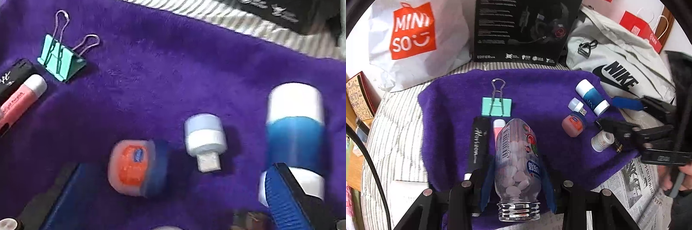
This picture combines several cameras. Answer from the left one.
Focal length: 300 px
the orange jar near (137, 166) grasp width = 3.5 cm
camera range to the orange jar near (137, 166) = 16.5 cm
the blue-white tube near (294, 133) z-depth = 16.1 cm
